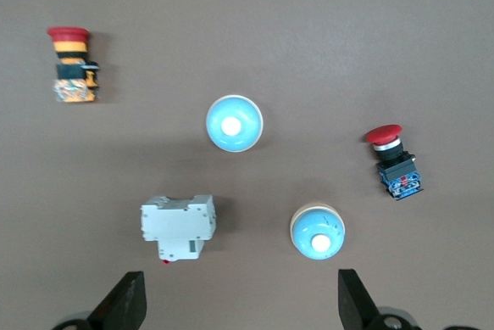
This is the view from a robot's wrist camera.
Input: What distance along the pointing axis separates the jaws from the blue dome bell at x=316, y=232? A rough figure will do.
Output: Roughly 0.19m.
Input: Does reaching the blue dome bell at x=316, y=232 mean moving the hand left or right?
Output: Should be right.
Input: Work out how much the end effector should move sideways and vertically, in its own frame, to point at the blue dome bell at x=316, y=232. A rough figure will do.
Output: Shift 0.07m to the right and 0.05m down.
